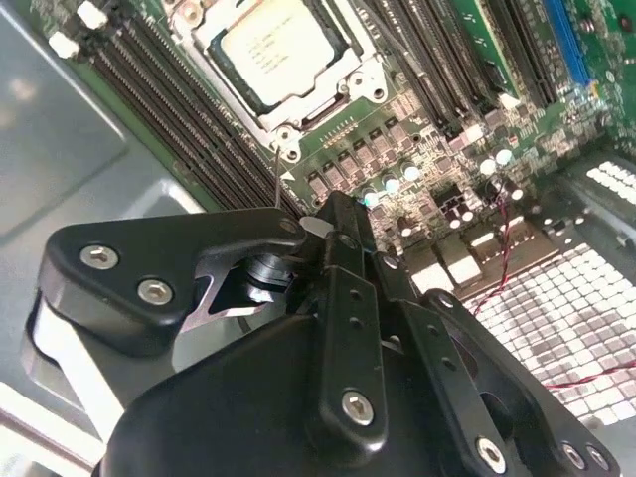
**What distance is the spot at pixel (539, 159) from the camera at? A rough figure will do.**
220 mm

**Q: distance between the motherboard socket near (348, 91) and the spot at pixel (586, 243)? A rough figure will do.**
146 mm

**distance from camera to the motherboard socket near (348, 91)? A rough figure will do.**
200 mm

